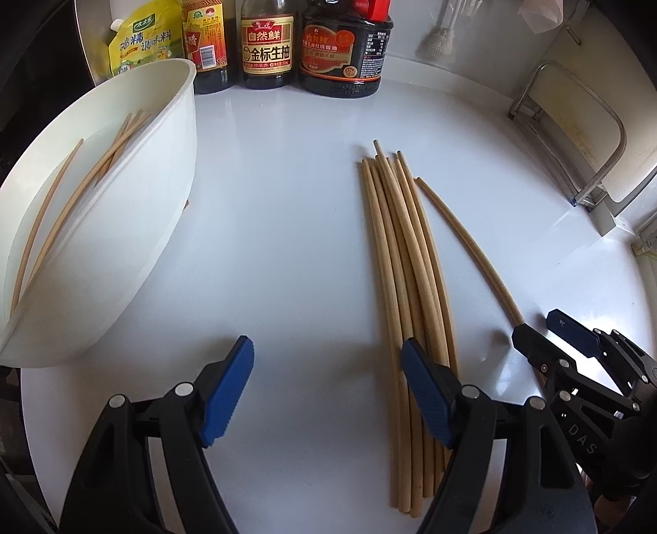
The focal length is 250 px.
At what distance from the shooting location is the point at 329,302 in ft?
0.448

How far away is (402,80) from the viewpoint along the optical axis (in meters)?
0.285

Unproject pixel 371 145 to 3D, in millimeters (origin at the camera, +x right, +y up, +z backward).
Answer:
(39, 115, -199)

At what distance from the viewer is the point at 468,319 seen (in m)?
0.140

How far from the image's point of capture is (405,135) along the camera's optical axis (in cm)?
21.4

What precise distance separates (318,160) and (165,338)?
0.165 metres

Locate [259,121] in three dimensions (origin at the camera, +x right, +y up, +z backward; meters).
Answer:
(-0.065, 0.148, -0.204)

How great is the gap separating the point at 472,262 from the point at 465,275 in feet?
0.049

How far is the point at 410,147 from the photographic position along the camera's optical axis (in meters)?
0.205

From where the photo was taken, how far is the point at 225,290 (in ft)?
0.437

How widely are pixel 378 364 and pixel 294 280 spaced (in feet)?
0.213

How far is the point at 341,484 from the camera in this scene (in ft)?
0.313

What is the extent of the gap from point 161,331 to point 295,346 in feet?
0.257

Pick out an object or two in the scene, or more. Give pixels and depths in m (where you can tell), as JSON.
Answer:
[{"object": "single chopstick", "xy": [472, 247], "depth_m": 0.162}, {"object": "yellow seasoning pouch", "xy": [139, 37]}, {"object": "white oval container", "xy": [122, 255], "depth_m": 0.088}]

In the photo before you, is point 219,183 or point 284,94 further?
point 284,94

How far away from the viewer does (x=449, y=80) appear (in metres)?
0.273

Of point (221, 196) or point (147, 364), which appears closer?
point (147, 364)

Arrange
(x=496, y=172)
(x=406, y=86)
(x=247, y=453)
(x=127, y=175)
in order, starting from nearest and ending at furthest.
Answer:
(x=127, y=175), (x=247, y=453), (x=496, y=172), (x=406, y=86)
